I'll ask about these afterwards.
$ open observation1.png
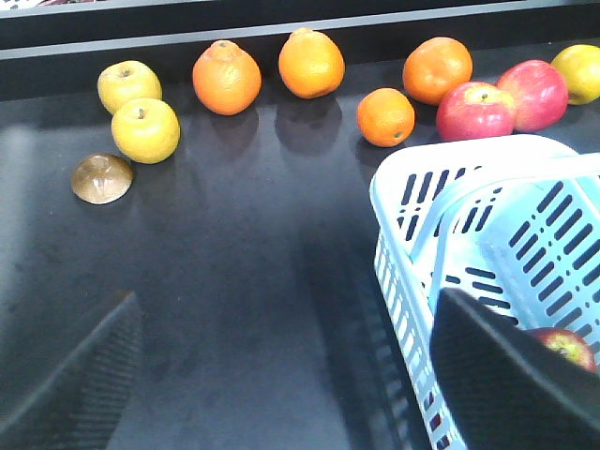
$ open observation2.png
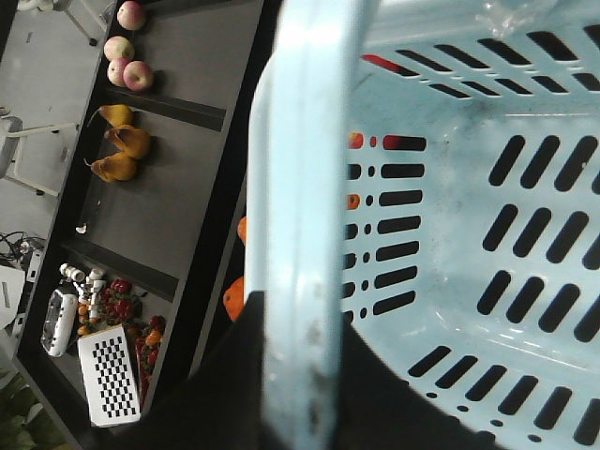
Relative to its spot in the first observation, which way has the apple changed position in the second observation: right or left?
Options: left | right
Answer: left
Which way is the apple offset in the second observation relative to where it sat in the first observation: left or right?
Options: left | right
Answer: left
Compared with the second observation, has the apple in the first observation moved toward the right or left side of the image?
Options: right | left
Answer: right
